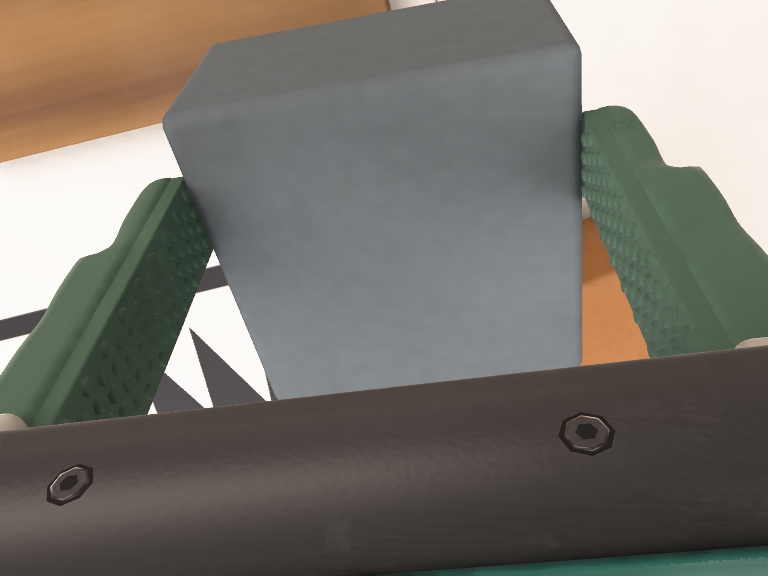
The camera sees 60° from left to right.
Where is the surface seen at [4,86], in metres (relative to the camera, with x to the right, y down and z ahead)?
(-0.170, -0.091, 0.296)

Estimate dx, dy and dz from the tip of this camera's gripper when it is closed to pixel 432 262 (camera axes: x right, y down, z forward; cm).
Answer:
(1.2, 1.8, 0.8)

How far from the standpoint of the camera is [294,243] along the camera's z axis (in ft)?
0.512

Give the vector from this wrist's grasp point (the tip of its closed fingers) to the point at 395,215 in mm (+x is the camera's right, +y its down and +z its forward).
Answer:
(3, 7, 0)

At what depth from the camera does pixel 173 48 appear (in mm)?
284

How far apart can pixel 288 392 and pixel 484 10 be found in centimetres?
11.2

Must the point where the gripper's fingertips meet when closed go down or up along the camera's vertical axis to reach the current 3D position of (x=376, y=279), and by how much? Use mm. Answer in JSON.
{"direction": "down", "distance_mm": 22}

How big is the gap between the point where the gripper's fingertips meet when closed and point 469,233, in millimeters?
23

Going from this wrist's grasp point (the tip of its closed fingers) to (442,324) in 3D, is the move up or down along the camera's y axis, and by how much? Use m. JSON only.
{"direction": "down", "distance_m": 0.033}

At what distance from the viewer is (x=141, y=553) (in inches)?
2.29

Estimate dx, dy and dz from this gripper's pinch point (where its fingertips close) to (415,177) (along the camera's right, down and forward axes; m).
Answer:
(0.007, 0.000, -0.006)

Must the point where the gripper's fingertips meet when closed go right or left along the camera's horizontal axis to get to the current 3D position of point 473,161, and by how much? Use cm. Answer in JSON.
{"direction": "right", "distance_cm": 1.9}

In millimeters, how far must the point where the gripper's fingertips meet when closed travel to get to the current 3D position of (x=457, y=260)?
26

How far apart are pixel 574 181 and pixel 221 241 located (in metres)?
0.082

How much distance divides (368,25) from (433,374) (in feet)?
0.302

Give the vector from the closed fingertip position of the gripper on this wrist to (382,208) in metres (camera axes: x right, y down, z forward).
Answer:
(0.000, 0.006, -0.001)

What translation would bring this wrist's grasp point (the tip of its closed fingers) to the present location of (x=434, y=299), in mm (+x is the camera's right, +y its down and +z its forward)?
(13, 27, 15)

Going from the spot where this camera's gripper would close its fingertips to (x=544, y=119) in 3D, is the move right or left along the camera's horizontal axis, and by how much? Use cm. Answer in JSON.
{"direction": "right", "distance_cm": 3.3}

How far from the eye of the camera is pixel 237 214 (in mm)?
151

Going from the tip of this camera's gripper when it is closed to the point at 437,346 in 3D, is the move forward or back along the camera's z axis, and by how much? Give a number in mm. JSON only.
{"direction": "forward", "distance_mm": 25}
